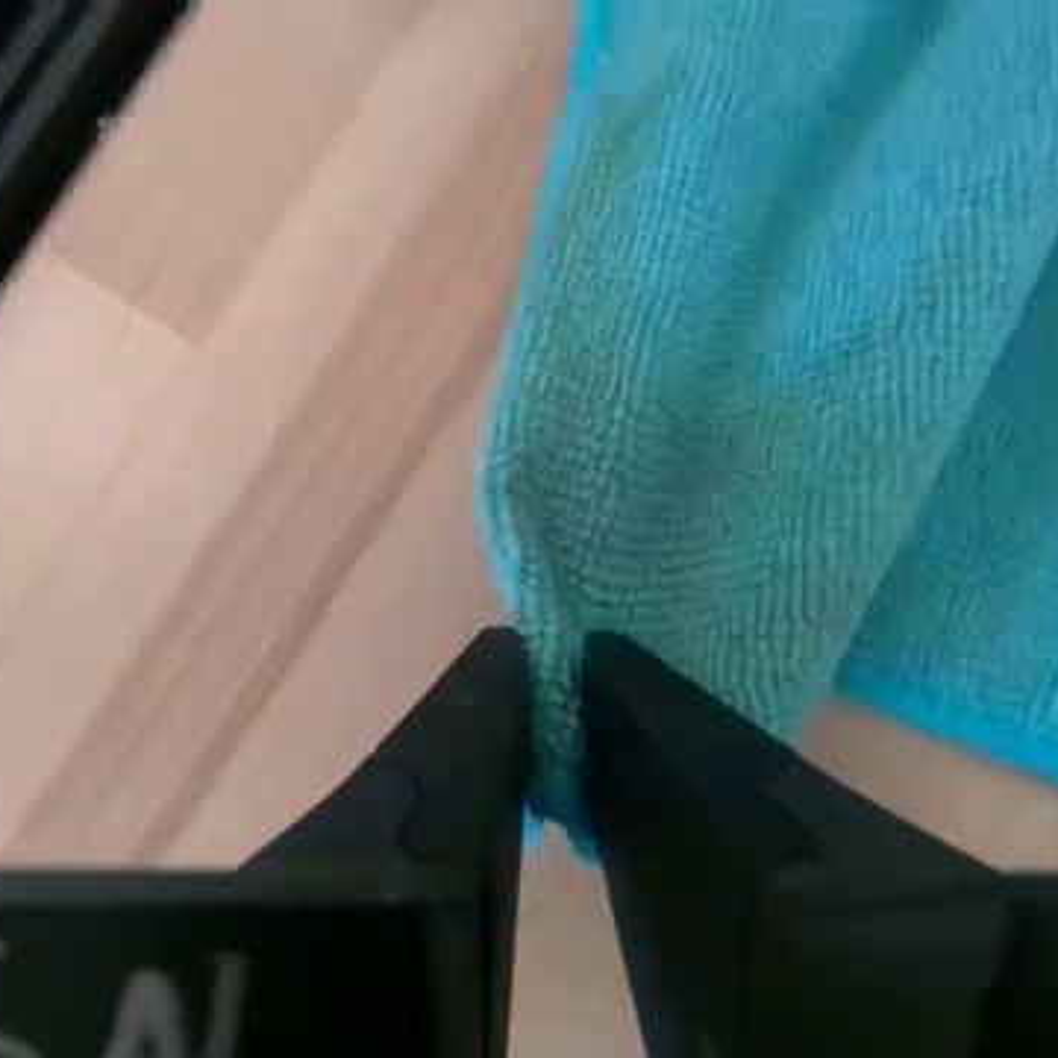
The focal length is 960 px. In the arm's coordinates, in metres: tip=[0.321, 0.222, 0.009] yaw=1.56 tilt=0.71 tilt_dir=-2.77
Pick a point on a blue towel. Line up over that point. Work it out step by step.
Blue towel: pixel (953, 436)
Going straight down, the gripper lands at: (590, 707)
Offset right in the image: about 0.046 m
Offset up in the image: about 0.030 m
Image right, in the arm's axes = (cos(yaw), sin(yaw)) = (cos(1.56), sin(1.56)) = (0.011, 1.000)
Image up, in the arm's axes = (-sin(yaw), cos(yaw)) = (-1.000, 0.011)
Move = offset right * image right + offset up * image up = 0.046 * (0.011, 1.000) + 0.030 * (-1.000, 0.011) = (-0.029, 0.046) m
Target = tip + move = (0.321, 0.222) + (-0.029, 0.046) = (0.292, 0.268) m
Length of the move = sqrt((-0.029)^2 + 0.046^2) = 0.054 m
Lined up already (within 0.02 m)? 0.054 >= 0.02, so no
